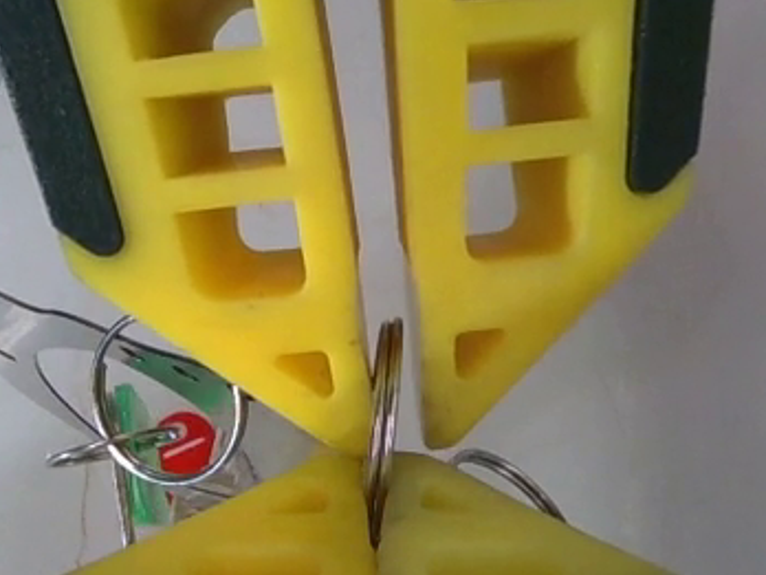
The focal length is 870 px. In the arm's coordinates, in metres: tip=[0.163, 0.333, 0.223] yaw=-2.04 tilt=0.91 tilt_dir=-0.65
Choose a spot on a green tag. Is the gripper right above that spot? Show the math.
Green tag: at (137, 492)
Going straight down, the gripper lands at: (224, 555)
Gap right in the image ~ -0.030 m
Gap up in the image ~ 0.017 m
Image right, in the arm's axes = (cos(yaw), sin(yaw)) = (cos(-2.04), sin(-2.04)) = (-0.452, -0.892)
Image up, in the arm's axes = (-sin(yaw), cos(yaw)) = (0.892, -0.452)
Move = gap right * image right + gap up * image up = -0.030 * (-0.452, -0.892) + 0.017 * (0.892, -0.452) = (0.029, 0.019) m
New position = tip + move = (0.163, 0.333) + (0.029, 0.019) = (0.192, 0.352) m
Length of the move = sqrt(0.029**2 + 0.019**2) = 0.035 m
Lined up (within 0.02 m)? 0.035 >= 0.02, so no
